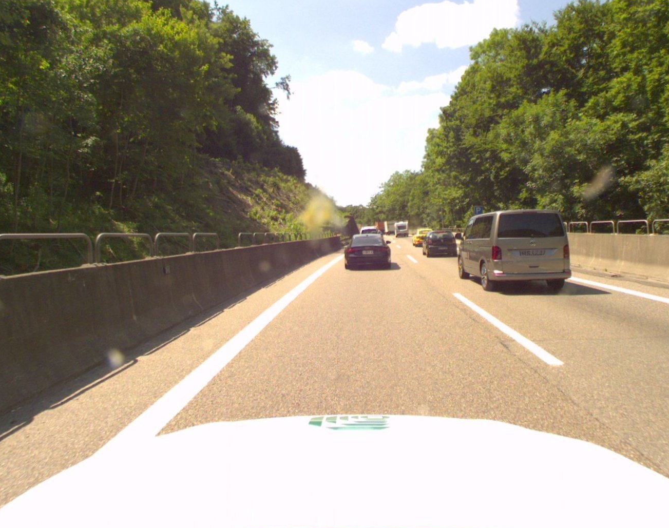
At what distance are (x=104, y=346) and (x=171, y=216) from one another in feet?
125

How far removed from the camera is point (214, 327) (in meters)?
8.19

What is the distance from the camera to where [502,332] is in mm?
7237

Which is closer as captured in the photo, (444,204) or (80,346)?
(80,346)

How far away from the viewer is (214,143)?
78.7 m

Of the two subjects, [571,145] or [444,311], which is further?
[571,145]

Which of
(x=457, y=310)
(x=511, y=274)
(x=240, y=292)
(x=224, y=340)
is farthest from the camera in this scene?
(x=240, y=292)

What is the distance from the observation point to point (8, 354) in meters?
4.65

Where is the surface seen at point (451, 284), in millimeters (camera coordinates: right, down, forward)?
(3148, 524, 13545)

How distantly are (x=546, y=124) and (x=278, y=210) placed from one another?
125 ft

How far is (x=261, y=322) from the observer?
8639 mm

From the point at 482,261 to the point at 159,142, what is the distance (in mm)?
39686

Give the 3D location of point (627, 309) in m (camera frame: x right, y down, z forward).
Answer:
(5.27, 0.80, 8.98)

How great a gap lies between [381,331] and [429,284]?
6.67 m

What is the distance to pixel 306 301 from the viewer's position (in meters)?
11.2

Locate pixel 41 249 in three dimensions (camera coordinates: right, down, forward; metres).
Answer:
(-17.36, -0.92, 29.74)

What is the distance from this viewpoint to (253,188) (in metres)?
65.9

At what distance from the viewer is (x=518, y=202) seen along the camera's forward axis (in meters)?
40.6

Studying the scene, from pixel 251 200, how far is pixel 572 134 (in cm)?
3912

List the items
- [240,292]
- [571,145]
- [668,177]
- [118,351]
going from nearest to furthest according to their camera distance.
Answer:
[118,351] → [240,292] → [668,177] → [571,145]

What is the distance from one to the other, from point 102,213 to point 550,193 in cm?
3222

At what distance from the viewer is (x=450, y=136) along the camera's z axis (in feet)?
162

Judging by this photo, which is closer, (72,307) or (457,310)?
(72,307)
